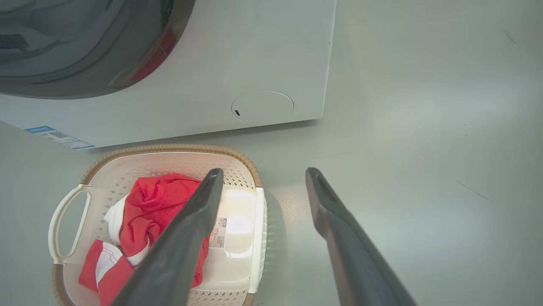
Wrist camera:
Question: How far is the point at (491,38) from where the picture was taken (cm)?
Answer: 41.2 centimeters

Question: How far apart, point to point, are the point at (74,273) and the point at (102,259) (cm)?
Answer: 4.6 centimeters

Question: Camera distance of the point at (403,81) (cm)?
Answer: 42.1 centimeters

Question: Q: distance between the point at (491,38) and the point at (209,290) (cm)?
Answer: 72.5 centimeters

